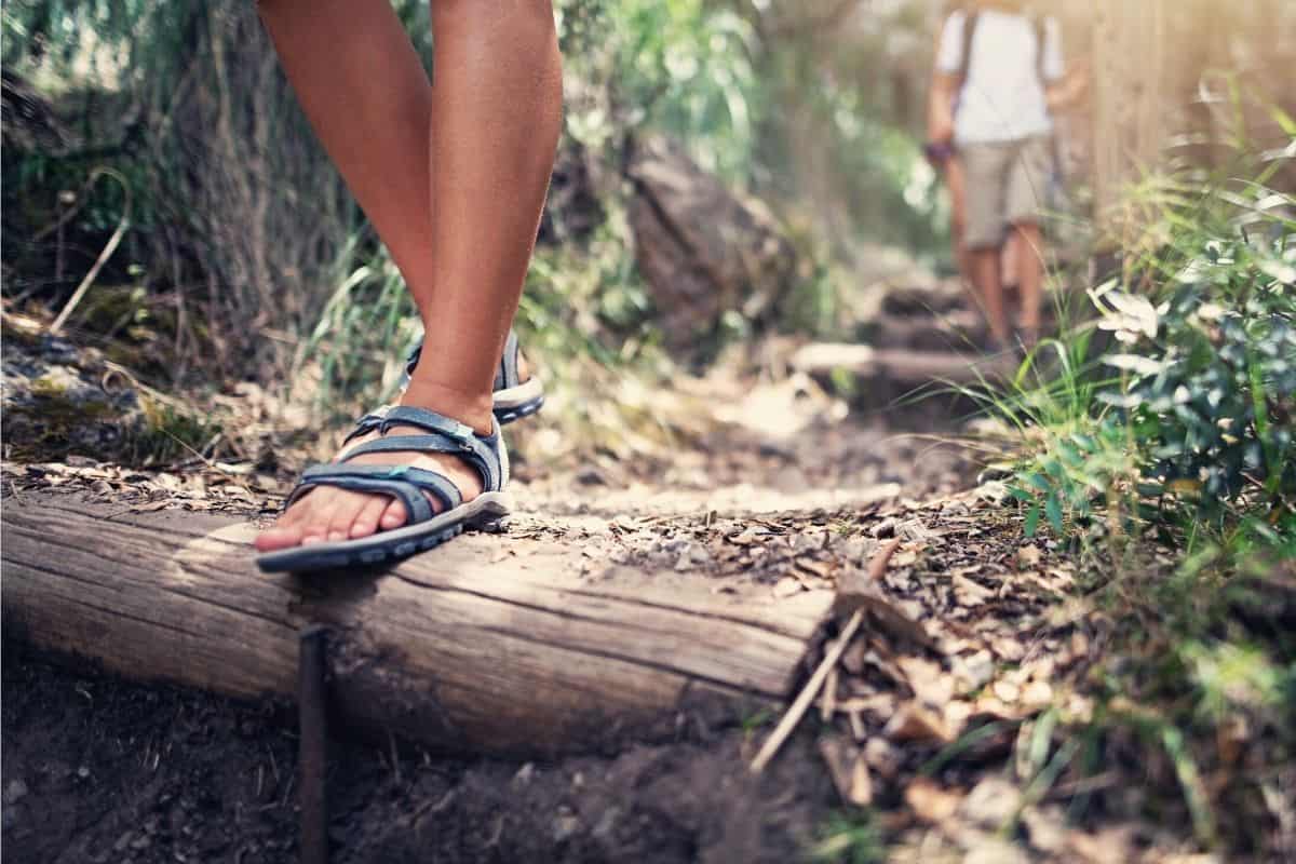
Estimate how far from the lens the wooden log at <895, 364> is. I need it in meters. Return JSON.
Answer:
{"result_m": 5.00}
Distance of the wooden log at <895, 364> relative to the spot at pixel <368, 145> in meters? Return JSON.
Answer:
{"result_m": 2.83}
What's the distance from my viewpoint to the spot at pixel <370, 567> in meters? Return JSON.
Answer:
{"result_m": 2.30}
